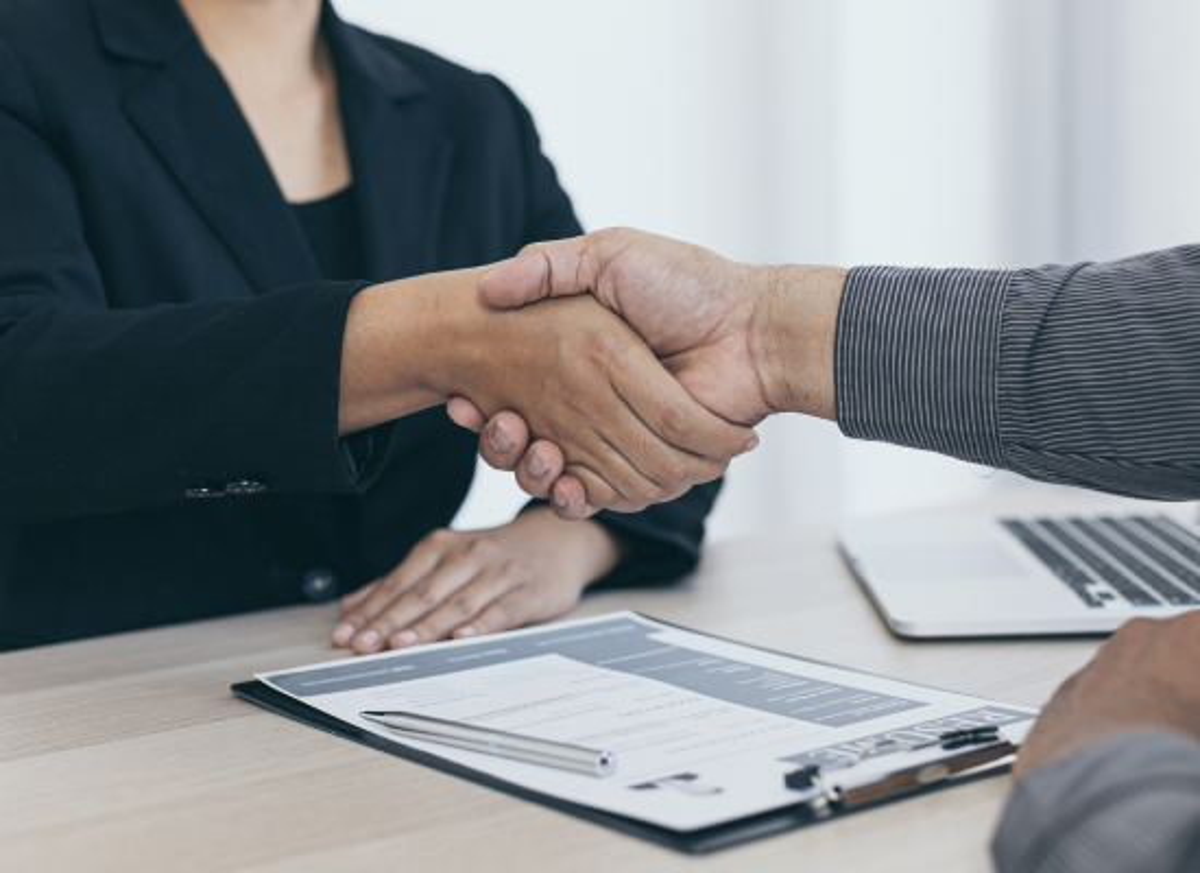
- the black clipboard tip-to-tip length: 316 millimeters.
- estimated depth of the pen seen at column 498, row 743: 781 millimeters.
- the white paper compared to the black clipboard, nearer: The black clipboard.
- object width the pen seen at column 498, row 743: 11 millimeters.
